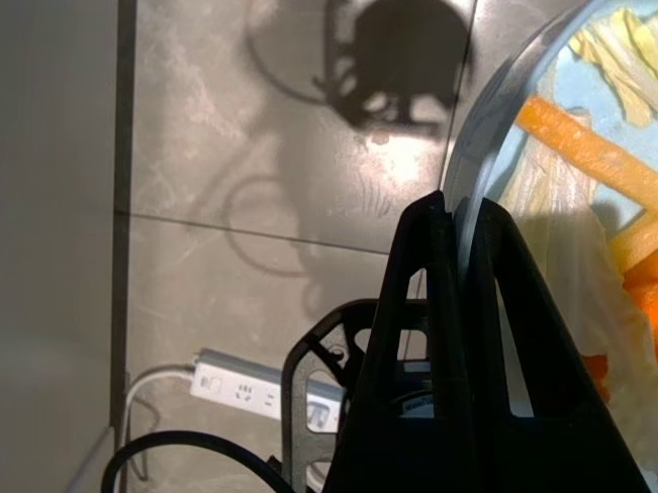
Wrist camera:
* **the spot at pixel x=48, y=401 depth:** 65.0cm
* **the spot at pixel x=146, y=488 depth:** 100.7cm
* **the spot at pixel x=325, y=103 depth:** 76.6cm
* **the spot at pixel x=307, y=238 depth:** 83.4cm
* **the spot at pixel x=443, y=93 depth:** 74.9cm
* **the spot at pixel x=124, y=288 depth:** 88.5cm
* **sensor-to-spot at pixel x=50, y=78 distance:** 53.6cm
